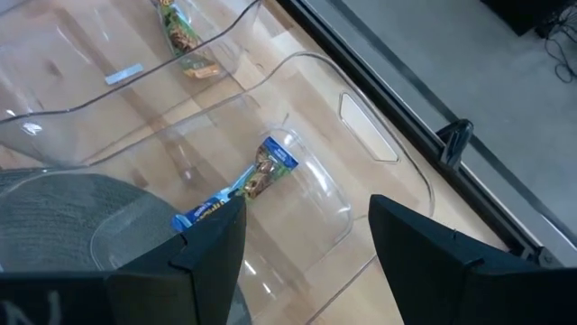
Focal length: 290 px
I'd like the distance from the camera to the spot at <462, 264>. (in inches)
Maybe 2.5 in.

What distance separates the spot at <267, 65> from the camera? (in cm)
36.5 cm, roughly.

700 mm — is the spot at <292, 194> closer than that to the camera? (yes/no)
Yes

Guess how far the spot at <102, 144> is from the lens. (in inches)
11.1 in, roughly.

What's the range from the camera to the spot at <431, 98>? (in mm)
Somewhere near 1670 mm.

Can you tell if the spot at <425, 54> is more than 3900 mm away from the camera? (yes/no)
No

